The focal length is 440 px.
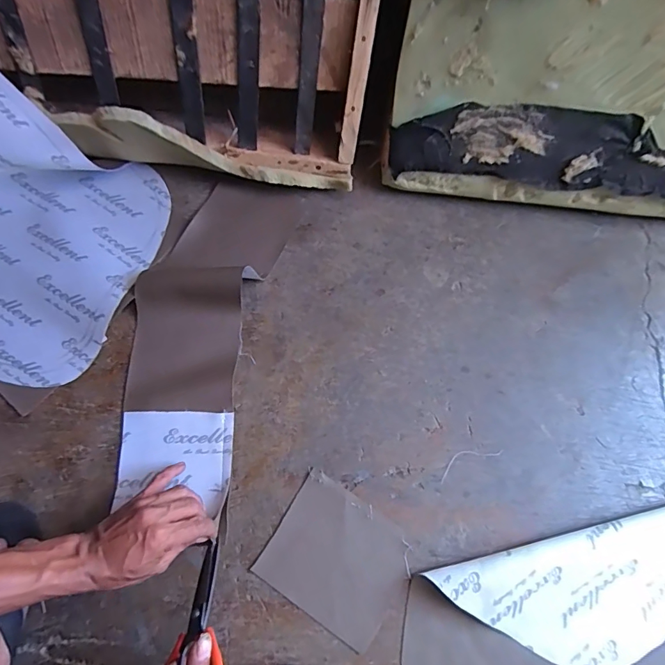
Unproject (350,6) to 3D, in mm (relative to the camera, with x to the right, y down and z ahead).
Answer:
(16, -387, 578)

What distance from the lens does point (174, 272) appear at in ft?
1.956

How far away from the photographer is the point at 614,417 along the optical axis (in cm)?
62.0

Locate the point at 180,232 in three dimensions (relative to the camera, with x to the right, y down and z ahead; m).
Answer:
(-0.228, -0.143, 0.653)

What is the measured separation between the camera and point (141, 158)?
66.4 centimetres

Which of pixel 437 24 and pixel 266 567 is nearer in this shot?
pixel 266 567

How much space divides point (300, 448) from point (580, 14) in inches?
23.63

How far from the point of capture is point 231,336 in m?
0.592

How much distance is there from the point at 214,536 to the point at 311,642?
16.4 centimetres

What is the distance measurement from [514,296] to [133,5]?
623mm

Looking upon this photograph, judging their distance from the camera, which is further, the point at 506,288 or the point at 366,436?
the point at 506,288

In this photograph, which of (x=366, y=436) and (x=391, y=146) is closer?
(x=366, y=436)

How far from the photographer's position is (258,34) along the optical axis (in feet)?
1.902

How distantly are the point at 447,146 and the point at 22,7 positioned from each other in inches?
22.15

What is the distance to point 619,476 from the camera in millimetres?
588

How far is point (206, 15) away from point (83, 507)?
2.023ft

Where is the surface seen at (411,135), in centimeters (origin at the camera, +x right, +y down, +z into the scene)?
(10.2, -26.3, 64.5)

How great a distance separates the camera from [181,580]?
1.559 feet

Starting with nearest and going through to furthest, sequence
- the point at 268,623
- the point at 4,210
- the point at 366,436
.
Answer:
the point at 268,623
the point at 366,436
the point at 4,210

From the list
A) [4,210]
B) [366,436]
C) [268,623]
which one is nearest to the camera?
[268,623]

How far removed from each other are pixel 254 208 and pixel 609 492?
2.029 feet

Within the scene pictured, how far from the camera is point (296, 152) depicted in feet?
2.236

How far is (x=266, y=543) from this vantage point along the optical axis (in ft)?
1.649
